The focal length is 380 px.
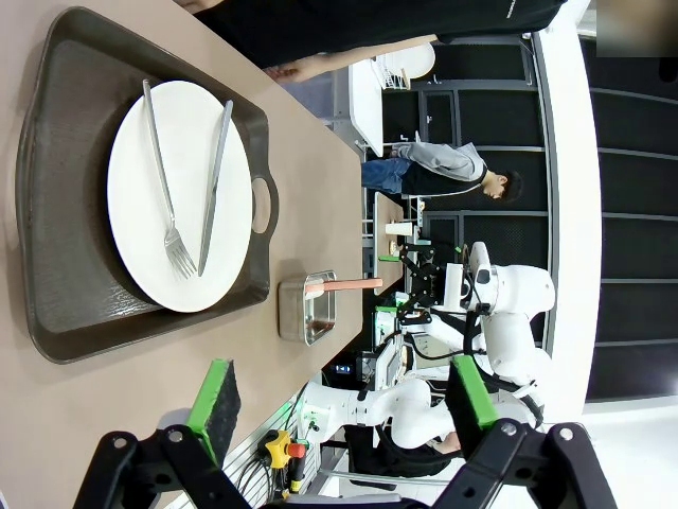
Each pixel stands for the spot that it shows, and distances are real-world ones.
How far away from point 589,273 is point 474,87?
8.926 feet

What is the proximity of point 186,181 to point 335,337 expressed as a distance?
2.226 feet

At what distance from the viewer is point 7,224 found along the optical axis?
0.693 ft

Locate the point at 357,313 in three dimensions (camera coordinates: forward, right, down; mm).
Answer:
(1235, 65, 171)

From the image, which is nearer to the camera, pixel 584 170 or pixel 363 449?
pixel 363 449

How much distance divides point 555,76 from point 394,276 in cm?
337.6

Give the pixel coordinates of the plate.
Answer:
(139,159)

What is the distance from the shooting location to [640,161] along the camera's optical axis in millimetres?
3561

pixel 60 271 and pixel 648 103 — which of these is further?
pixel 648 103

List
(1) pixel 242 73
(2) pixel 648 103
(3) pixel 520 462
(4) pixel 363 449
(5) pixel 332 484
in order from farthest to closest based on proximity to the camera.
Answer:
(2) pixel 648 103 > (4) pixel 363 449 > (5) pixel 332 484 > (1) pixel 242 73 > (3) pixel 520 462

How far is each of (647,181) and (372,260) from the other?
3979 mm

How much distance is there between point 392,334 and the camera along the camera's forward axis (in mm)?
2226

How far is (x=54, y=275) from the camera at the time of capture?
0.25 meters

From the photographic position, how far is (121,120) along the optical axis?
318 millimetres

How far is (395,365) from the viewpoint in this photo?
264.7 centimetres

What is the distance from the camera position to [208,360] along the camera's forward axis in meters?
0.47

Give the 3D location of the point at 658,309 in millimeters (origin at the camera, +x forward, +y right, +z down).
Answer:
(3563, 3984, 603)

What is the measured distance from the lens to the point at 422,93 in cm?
473.3
